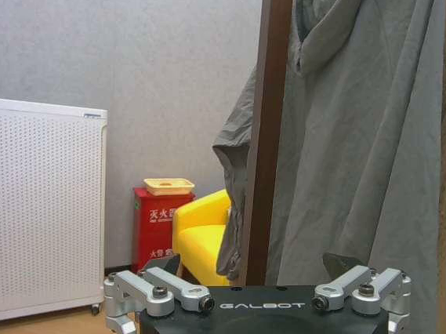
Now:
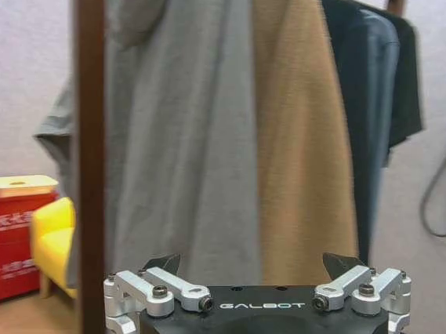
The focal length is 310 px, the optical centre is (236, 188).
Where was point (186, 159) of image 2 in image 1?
[364, 173]
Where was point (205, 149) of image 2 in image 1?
[385, 164]
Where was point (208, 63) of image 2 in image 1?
[392, 87]
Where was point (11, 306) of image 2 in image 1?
hidden
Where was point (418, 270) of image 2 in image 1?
out of view
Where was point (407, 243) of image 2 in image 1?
out of view
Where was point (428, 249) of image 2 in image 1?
out of view
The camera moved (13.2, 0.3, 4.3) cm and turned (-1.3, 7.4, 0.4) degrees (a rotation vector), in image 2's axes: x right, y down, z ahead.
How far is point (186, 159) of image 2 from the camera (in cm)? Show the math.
Match in image 1: (364, 173)
Lens distortion: small
Without the rotation = (364, 173) rotated by (1.3, -7.4, -0.4) degrees = (319, 166)
Parallax in x = 319 - 186 = 133 px
Pixels from centre = 319 - 236 = 83 px
Depth = (focal length × move right - pixels from centre × move ahead) / parallax = (310 × 13.2 - 83 × 4.3) / 133 = (4092 - 356.9) / 133 = 3735.1 / 133 = 28.1 cm
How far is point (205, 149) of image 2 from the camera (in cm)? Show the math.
Match in image 1: (385, 164)
Lens distortion: small
Without the rotation = (385, 164) rotated by (1.3, -7.4, -0.4) degrees = (338, 157)
Parallax in x = 338 - 205 = 133 px
Pixels from centre = 338 - 236 = 102 px
Depth = (focal length × move right - pixels from centre × move ahead) / parallax = (310 × 13.2 - 102 × 4.3) / 133 = (4092 - 438.6) / 133 = 3653.4 / 133 = 27.5 cm
